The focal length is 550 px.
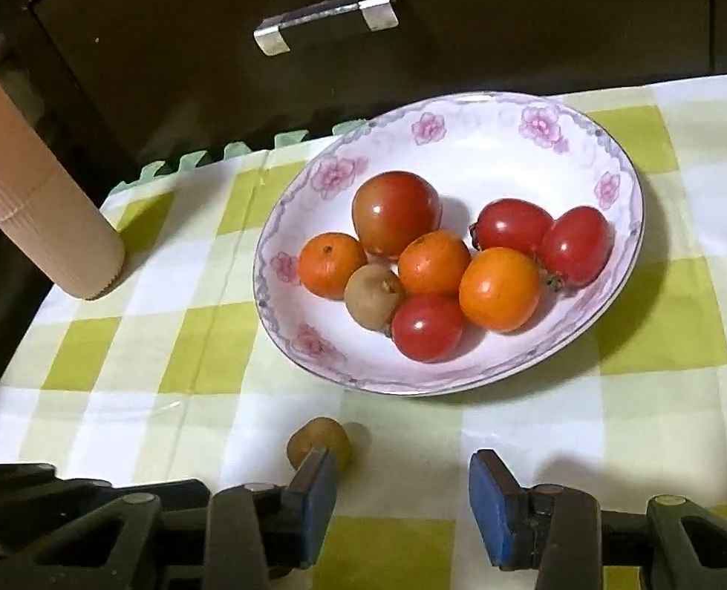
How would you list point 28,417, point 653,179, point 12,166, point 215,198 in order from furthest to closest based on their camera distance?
point 215,198 → point 28,417 → point 12,166 → point 653,179

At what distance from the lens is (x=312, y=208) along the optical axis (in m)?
0.295

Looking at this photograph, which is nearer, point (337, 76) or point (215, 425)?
point (215, 425)

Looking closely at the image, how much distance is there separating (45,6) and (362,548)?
0.422 m

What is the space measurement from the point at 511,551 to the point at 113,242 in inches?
13.41

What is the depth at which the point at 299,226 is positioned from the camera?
0.289 meters

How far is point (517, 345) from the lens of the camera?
0.214 m

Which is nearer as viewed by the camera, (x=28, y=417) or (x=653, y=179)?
(x=653, y=179)

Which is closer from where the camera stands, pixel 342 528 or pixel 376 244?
pixel 342 528

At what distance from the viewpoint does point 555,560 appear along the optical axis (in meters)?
0.069

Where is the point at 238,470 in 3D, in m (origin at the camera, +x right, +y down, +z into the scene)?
(-0.058, 0.079, 0.240)

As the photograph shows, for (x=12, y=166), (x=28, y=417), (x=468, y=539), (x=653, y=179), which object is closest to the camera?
(x=468, y=539)

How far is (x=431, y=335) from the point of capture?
215 millimetres

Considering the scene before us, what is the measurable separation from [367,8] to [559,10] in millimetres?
108

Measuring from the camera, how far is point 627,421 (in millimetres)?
189

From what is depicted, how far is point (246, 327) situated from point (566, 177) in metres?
0.182

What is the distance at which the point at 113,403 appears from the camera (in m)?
0.293

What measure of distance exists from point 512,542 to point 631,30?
29.2 cm

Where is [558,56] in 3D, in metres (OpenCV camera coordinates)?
(0.113, -0.145, 0.295)

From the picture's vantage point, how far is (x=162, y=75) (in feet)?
1.211

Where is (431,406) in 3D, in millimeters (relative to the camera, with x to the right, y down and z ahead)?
(28, 46, 226)

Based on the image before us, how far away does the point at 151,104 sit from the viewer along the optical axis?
394mm

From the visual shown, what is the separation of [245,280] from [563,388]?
0.615 ft
